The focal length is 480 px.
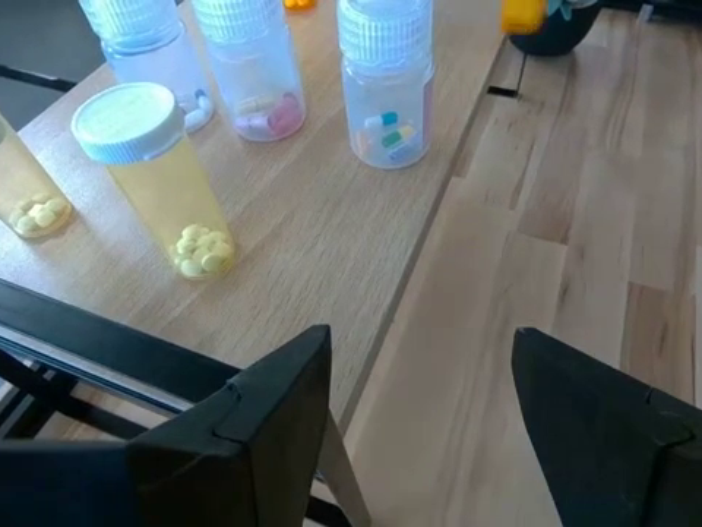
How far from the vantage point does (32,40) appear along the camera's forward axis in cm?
244.9

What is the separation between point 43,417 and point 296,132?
23.5cm

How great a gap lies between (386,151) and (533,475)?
192mm

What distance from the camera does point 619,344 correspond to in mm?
289

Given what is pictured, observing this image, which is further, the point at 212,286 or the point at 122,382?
the point at 212,286

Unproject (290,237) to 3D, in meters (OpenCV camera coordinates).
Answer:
(-0.022, -0.009, 0.176)

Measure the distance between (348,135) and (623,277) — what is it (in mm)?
231

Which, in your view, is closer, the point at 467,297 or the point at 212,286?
the point at 212,286

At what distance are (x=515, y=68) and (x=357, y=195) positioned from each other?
0.38 metres

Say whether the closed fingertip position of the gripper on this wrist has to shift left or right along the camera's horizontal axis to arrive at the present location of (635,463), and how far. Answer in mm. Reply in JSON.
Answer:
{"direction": "right", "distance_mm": 20}

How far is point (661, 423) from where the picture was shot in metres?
0.06

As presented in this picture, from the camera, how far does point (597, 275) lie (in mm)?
321

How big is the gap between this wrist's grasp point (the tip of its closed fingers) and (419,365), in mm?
194

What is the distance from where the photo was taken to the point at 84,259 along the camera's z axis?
0.587 feet

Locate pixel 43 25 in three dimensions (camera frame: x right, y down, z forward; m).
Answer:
(-1.558, -1.209, 2.526)

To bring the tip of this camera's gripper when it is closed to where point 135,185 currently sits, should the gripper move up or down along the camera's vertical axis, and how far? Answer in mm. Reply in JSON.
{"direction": "up", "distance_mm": 42}

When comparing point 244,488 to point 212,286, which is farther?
point 212,286

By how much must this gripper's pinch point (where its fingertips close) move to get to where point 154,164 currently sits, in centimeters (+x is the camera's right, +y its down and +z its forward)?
(-7.0, -4.6, 2.1)

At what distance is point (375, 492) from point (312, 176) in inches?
6.78

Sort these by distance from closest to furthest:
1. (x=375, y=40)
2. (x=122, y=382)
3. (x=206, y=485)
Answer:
(x=206, y=485)
(x=122, y=382)
(x=375, y=40)

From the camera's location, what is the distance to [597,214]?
1.161 ft

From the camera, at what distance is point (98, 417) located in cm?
29.6

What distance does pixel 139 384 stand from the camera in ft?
0.36

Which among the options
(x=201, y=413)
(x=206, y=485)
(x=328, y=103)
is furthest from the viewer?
(x=328, y=103)

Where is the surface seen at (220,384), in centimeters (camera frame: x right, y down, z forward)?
(-2.9, 2.7, 10.7)

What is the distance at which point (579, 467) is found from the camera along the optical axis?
0.07 metres

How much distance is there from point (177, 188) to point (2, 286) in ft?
0.17
